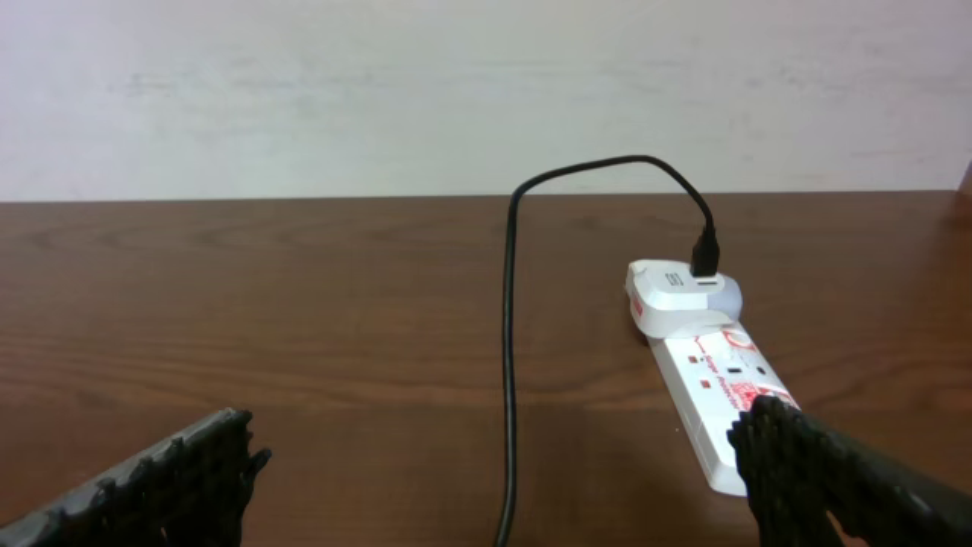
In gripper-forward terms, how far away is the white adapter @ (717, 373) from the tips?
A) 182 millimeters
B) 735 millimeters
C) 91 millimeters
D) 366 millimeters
A
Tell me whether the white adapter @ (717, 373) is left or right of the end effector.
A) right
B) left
A
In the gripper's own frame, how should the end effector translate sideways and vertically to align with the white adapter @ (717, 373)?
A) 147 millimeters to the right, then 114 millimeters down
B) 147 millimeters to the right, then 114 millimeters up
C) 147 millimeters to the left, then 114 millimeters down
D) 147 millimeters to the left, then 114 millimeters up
A
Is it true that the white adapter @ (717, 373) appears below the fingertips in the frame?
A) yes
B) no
B
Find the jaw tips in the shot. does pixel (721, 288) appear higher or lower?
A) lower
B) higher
B
